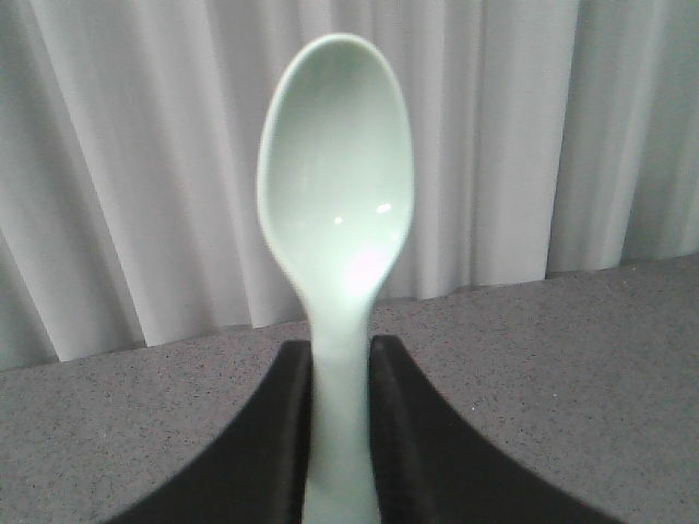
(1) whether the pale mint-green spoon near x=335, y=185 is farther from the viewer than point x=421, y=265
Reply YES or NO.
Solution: NO
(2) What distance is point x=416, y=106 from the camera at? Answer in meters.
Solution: About 0.657 m
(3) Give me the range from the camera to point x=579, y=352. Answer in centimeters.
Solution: About 66.6 cm
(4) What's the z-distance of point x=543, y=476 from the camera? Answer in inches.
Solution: About 20.9 in
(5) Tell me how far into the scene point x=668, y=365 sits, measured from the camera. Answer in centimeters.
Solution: About 63.3 cm
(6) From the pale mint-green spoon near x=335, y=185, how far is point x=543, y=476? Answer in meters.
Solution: About 0.512 m
